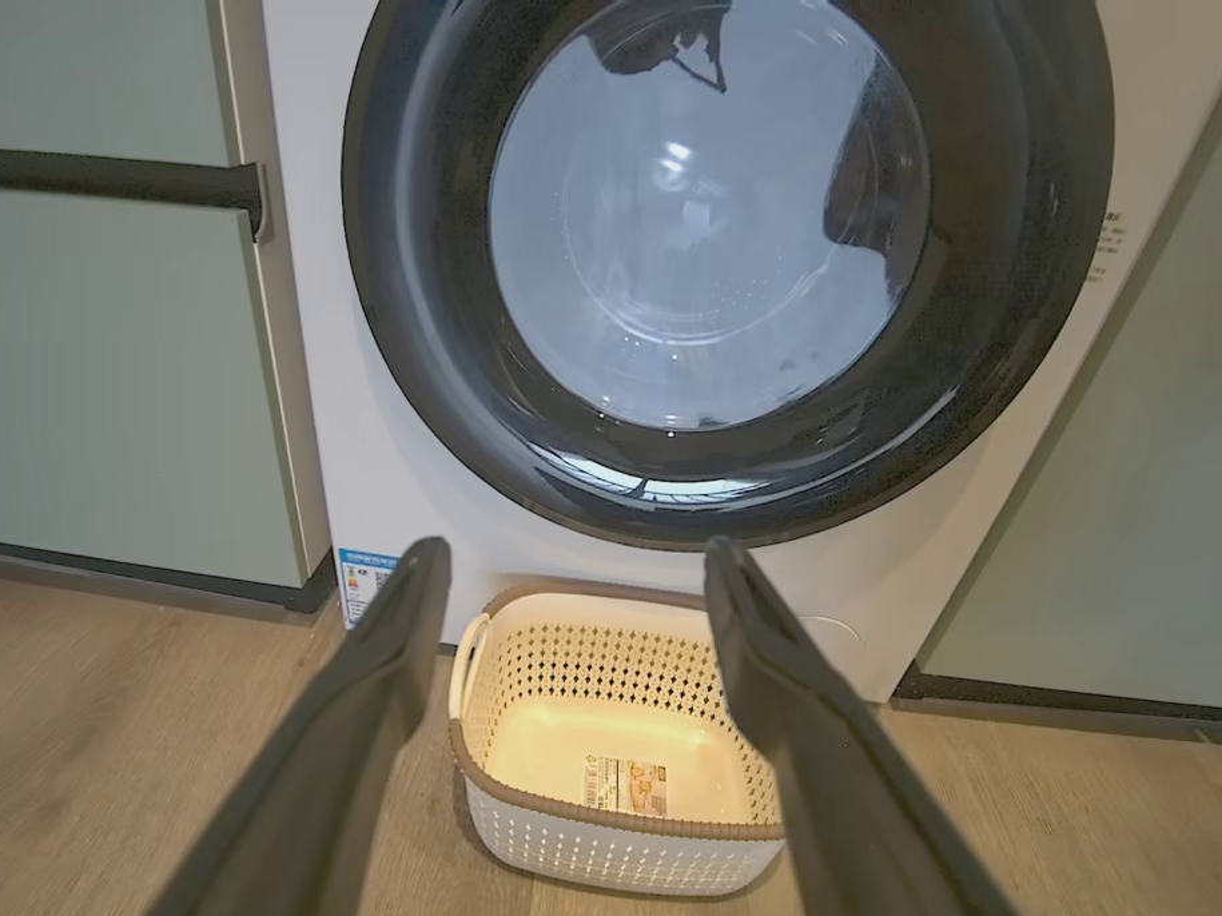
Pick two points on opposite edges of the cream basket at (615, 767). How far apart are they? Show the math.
True size ≈ 24.9 cm
Endpoints: (615, 588), (615, 887)
Size in the image = 887 − 588 = 299 px
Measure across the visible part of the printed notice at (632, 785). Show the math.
True size ≈ 7.9 cm
Endpoints: (584, 780), (666, 790)
Size in the image = √((666 − 584)² + (790 − 780)²) = 83 px
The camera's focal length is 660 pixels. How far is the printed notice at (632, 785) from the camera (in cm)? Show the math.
Depth = focal length × true size / size in the image = 660 × 7.9 / 83 = 62.8 cm
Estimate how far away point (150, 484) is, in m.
0.637
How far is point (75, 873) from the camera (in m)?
0.533
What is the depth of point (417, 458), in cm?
58.7
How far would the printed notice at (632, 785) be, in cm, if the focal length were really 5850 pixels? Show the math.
Depth = focal length × true size / size in the image = 5850 × 7.9 / 83 = 556.8 cm
